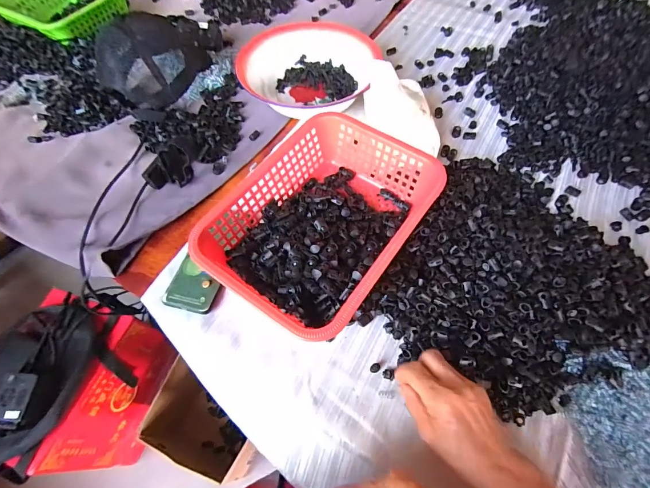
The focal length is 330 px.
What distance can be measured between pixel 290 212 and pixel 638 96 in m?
0.571

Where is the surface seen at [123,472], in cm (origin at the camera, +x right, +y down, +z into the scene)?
(-122.4, 138.9, 198.8)

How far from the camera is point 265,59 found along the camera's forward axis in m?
0.648

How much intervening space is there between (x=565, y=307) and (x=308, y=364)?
30.5 cm

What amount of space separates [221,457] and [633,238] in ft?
2.850

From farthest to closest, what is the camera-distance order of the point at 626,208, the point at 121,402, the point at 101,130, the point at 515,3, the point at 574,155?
the point at 515,3, the point at 121,402, the point at 101,130, the point at 574,155, the point at 626,208

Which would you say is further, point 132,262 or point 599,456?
point 132,262

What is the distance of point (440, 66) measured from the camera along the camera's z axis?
2.200 feet

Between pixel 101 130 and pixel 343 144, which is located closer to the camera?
pixel 343 144

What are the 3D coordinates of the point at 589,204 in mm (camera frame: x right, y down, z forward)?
(388, -56, 483)

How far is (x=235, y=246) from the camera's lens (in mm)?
460

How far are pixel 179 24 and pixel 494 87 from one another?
2.151 ft

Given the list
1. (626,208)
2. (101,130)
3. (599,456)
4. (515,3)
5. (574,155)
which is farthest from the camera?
(515,3)

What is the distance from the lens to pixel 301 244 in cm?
42.1

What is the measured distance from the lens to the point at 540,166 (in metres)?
0.528

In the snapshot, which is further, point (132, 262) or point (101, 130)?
point (101, 130)

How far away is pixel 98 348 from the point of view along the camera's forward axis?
0.626 metres

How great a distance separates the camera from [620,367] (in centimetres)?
34.4

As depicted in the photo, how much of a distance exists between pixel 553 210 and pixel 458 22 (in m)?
0.509

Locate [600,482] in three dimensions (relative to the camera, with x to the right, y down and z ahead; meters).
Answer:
(0.278, 0.240, 0.319)

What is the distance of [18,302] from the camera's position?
105.7 centimetres

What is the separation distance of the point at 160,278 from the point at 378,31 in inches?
26.94

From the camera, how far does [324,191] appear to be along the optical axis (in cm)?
51.3
